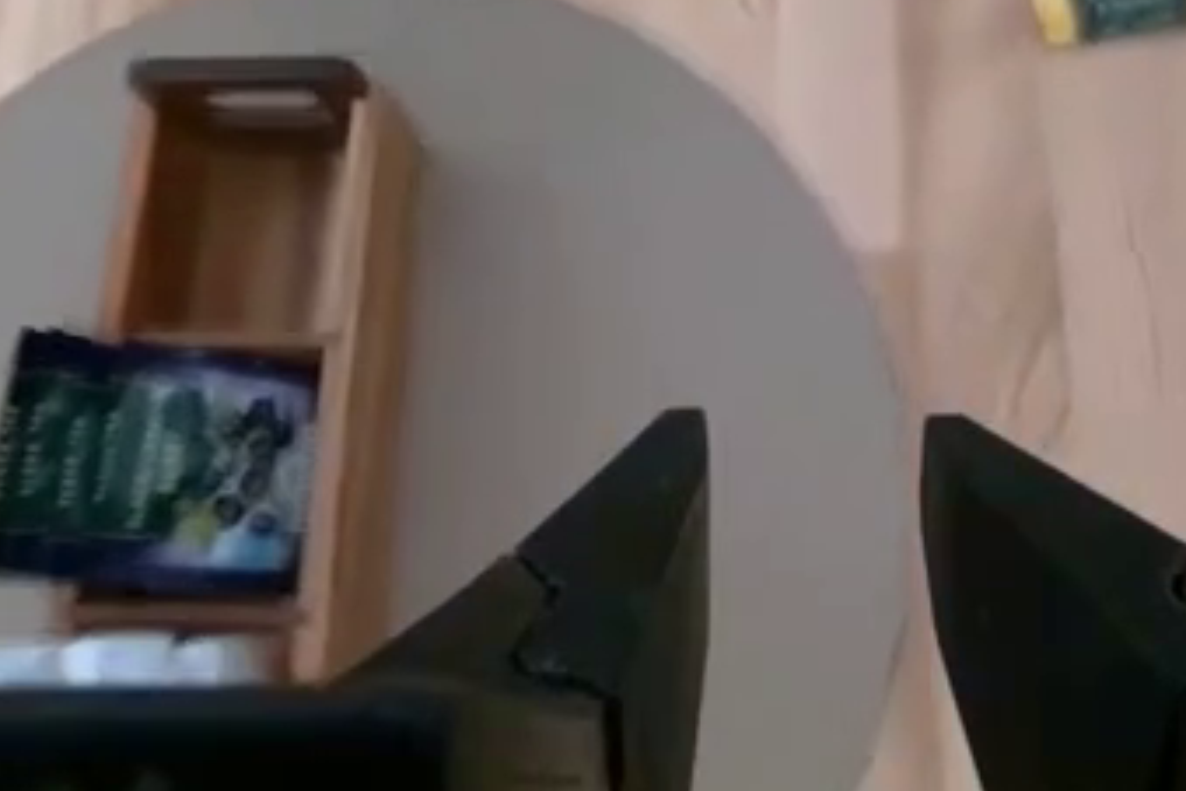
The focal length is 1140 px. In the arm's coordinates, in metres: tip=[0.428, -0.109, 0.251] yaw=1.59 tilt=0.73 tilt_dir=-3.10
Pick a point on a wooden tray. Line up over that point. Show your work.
Wooden tray: at (260, 253)
Where the gripper would land: (772, 647)
Error right in the image ≈ -0.170 m
Error up in the image ≈ 0.124 m
Image right, in the arm's axes = (cos(yaw), sin(yaw)) = (cos(1.59), sin(1.59)) = (-0.019, 1.000)
Image up, in the arm's axes = (-sin(yaw), cos(yaw)) = (-1.000, -0.019)
Move = error right × image right + error up × image up = -0.170 × (-0.019, 1.000) + 0.124 × (-1.000, -0.019) = (-0.121, -0.172) m
Target = tip + move = (0.428, -0.109) + (-0.121, -0.172) = (0.307, -0.281) m
Distance to move = √((-0.121)² + (-0.172)²) = 0.210 m
Lined up to begin with (within 0.02 m)? 0.210 ≥ 0.02, so no
